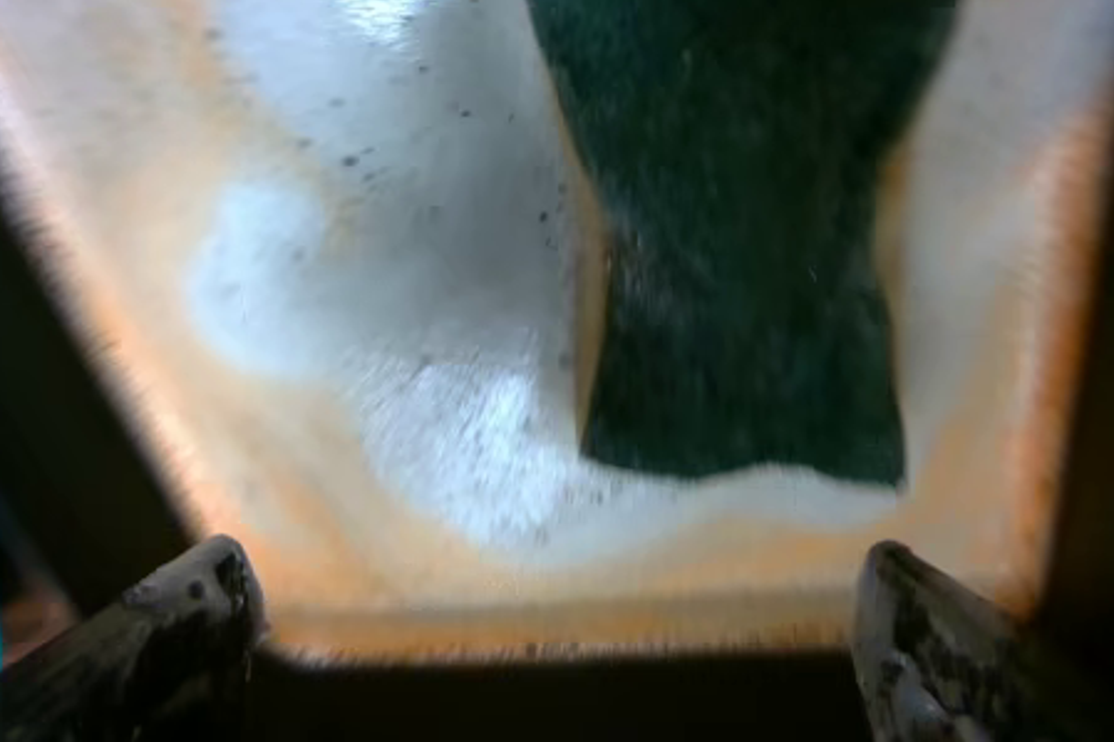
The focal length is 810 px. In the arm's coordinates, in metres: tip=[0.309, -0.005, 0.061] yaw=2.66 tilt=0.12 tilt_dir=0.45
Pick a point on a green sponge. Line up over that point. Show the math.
Green sponge: pixel (743, 172)
Going straight down, the gripper lands at: (575, 335)
Gap right in the picture ≈ 0.024 m
Gap up in the picture ≈ 0.035 m
Picture right, in the arm's axes = (cos(yaw), sin(yaw)) = (cos(2.66), sin(2.66)) = (-0.886, 0.463)
Picture up, in the arm's axes = (-sin(yaw), cos(yaw)) = (-0.463, -0.886)
Move = gap right × picture right + gap up × picture up = 0.024 × (-0.886, 0.463) + 0.035 × (-0.463, -0.886) = (-0.037, -0.020) m
New position = tip + move = (0.309, -0.005) + (-0.037, -0.020) = (0.272, -0.025) m
Distance to move = √((-0.037)² + (-0.020)²) = 0.042 m
Lined up to begin with (within 0.02 m)? 0.042 ≥ 0.02, so no
